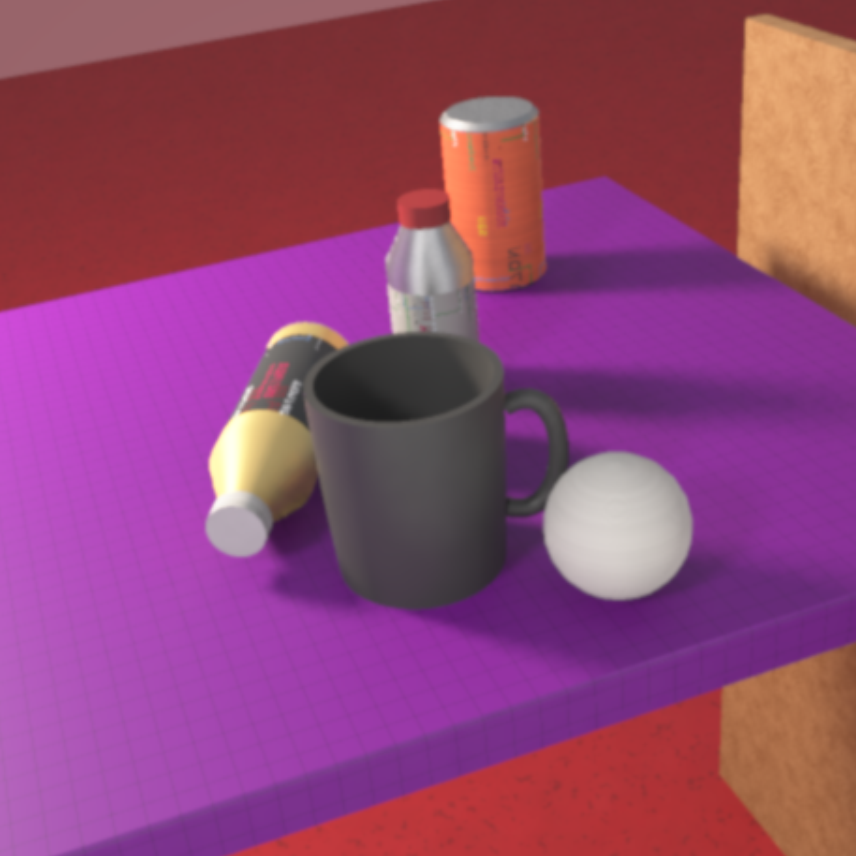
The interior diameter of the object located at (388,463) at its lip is 8.3 cm.
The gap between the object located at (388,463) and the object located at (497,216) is 25.9 cm.
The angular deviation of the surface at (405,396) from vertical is 2°.
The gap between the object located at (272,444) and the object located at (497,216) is 16.2 cm.
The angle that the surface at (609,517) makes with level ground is 50°.
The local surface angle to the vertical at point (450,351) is 1°.
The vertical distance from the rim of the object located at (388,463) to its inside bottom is 9.9 cm.
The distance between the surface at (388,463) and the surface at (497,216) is 35.2 cm.
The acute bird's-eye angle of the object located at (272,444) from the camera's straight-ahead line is 11°.
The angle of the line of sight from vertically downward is 60°.
